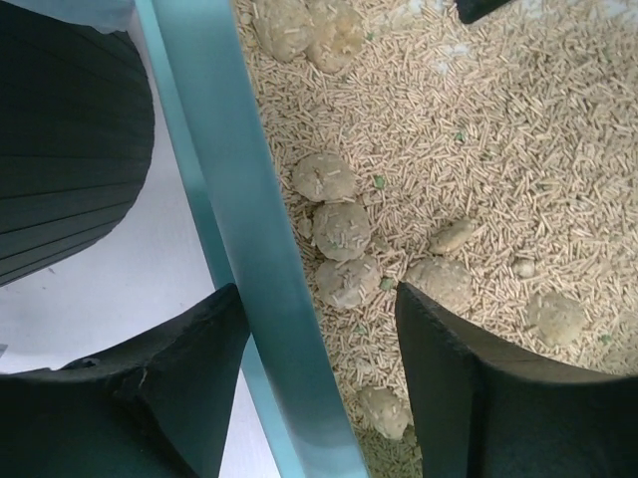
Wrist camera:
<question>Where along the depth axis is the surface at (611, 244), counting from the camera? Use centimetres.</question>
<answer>20.7</answer>
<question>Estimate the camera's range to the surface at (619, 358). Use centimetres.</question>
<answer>21.9</answer>
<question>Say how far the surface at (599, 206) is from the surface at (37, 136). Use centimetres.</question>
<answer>25.9</answer>
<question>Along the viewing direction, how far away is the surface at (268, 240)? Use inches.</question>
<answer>3.3</answer>
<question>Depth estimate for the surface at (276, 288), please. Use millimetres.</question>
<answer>90</answer>
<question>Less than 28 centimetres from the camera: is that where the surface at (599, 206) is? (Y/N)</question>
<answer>Y</answer>
